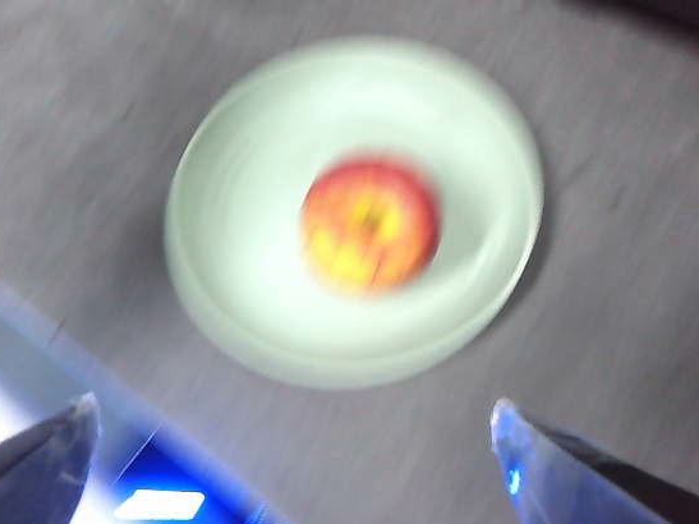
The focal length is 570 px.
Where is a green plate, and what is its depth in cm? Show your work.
Position in the image: (334, 99)
Edge pixels: (271, 375), (434, 49)
Span in the image = √((434 - 271)² + (375 - 49)²) = 364 px
Real span ≈ 21.8 cm
Distance = focal length · real span / span in the image = 570 · 21.8 / 364 = 34.1 cm
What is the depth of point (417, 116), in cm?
33.2
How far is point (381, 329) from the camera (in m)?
0.311
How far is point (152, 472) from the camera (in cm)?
32.1
